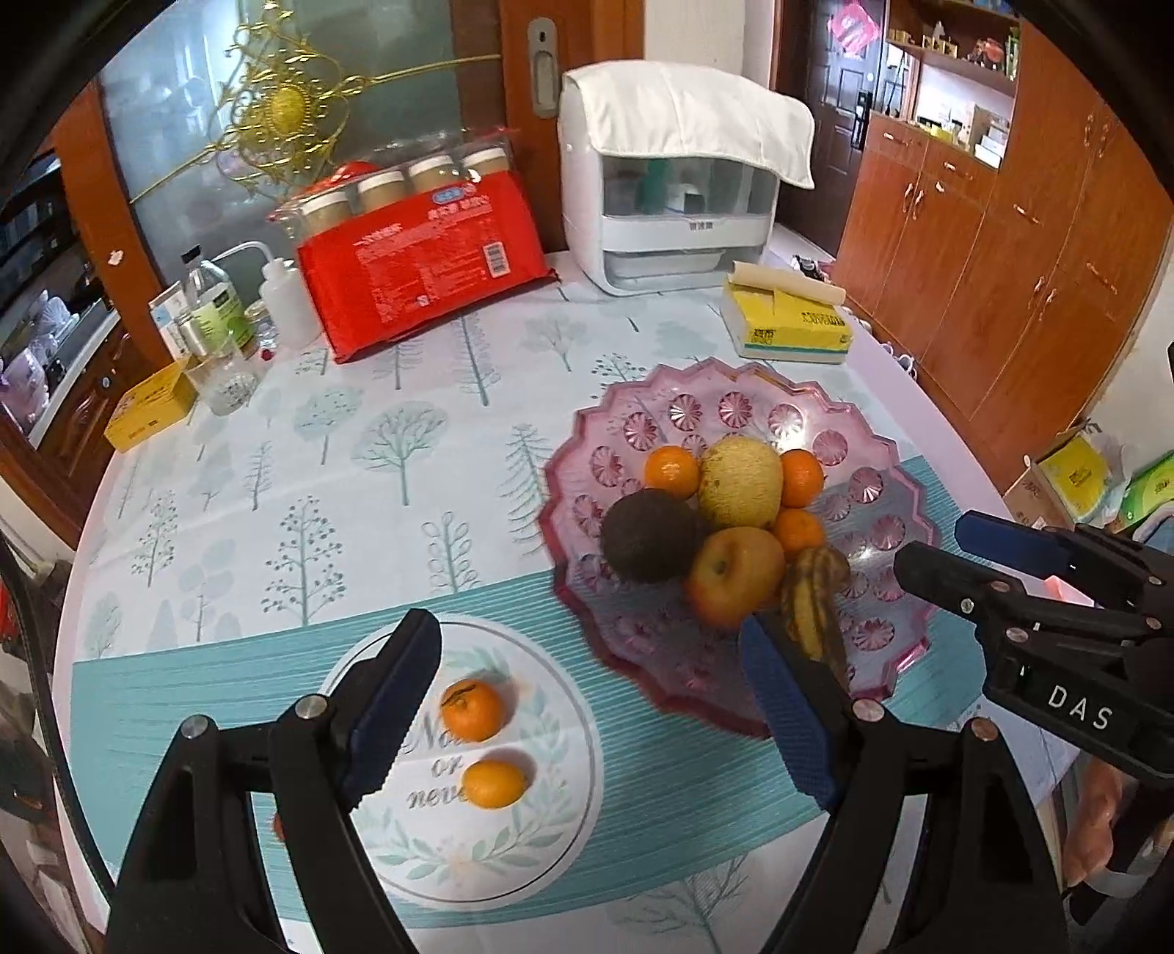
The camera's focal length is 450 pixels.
Does dragging the yellow tissue box seen at 789,323 rightward take it away from the middle of the image?
Answer: yes
Panning a tight window horizontally from the red package toward the apple: is that a pan to the right or left?
Answer: right
Switching sharp focus from the apple to the red package, should the focus distance move farther or nearer?
Answer: farther
If the red package were moved halfway toward the dark avocado, would it then be right of the dark avocado in the camera's view?
Answer: no
